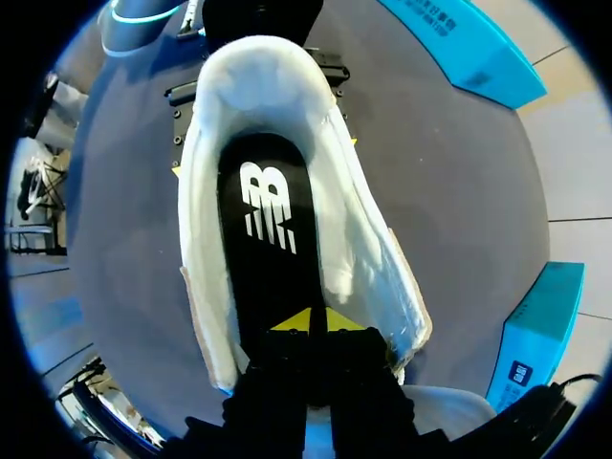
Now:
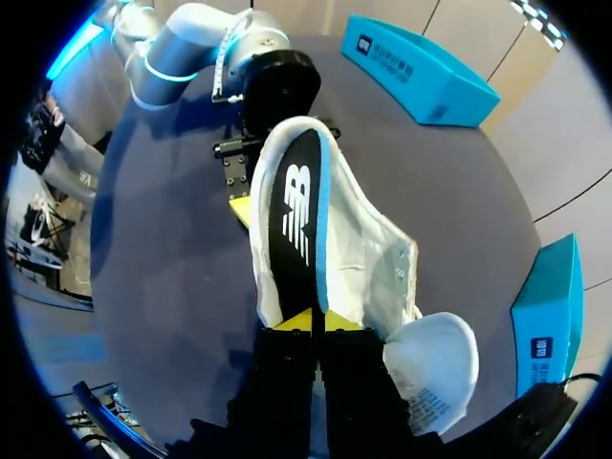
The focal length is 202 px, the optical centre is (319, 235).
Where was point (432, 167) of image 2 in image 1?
[460, 141]
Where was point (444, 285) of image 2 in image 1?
[442, 288]
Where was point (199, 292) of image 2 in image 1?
[157, 267]
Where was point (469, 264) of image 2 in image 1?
[475, 267]
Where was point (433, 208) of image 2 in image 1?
[452, 193]
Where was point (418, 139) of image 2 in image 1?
[448, 102]
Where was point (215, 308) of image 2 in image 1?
[174, 287]
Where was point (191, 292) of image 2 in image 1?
[150, 267]
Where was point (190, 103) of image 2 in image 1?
[173, 40]
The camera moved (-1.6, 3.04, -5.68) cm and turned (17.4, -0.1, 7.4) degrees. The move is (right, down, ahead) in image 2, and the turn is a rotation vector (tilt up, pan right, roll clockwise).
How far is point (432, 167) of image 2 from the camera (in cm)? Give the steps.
Same point in image 1: (460, 141)
Lens distortion: too large to triangulate
Depth by eye ≈ 28.9 cm
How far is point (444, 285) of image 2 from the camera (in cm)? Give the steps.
Same point in image 1: (442, 288)
Lens distortion: too large to triangulate
Depth by eye ≈ 22.5 cm
